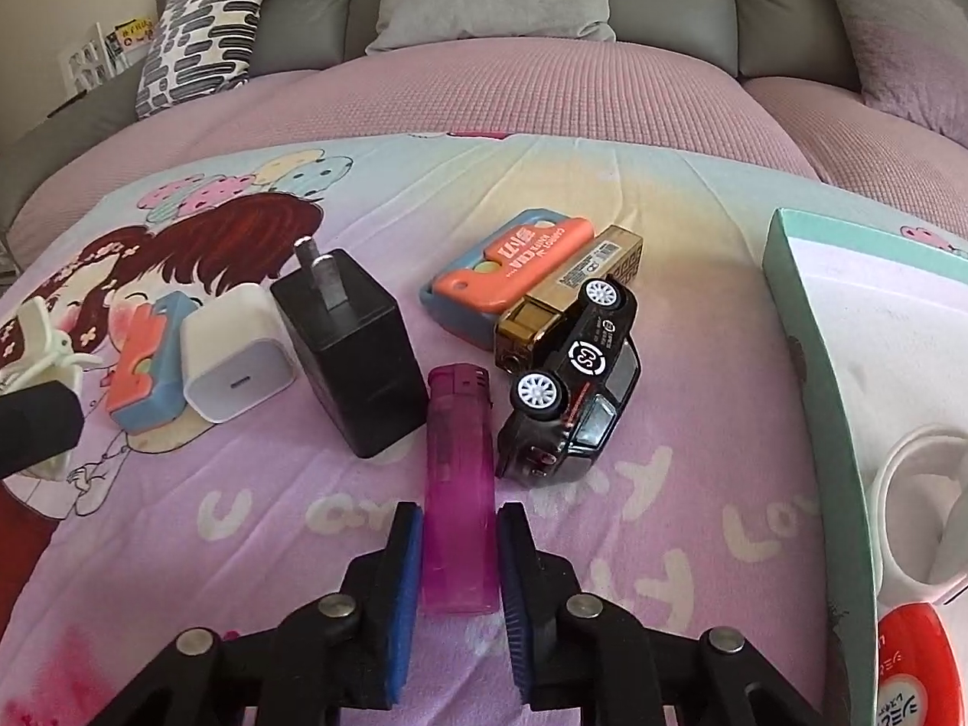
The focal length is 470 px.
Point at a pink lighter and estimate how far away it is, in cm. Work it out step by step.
Pixel: (457, 489)
Edges: (425, 489), (494, 489)
Apparent size = 494 − 425 = 69 px
Real size ≈ 1.9 cm
Depth = focal length × real size / apparent size = 470 × 1.9 / 69 = 12.9 cm
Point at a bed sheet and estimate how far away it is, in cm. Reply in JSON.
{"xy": [676, 542], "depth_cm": 11.4}
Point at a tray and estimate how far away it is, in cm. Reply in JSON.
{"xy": [821, 389], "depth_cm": 11.0}
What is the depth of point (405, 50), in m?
0.593
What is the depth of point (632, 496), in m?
0.125
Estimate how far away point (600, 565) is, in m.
0.115
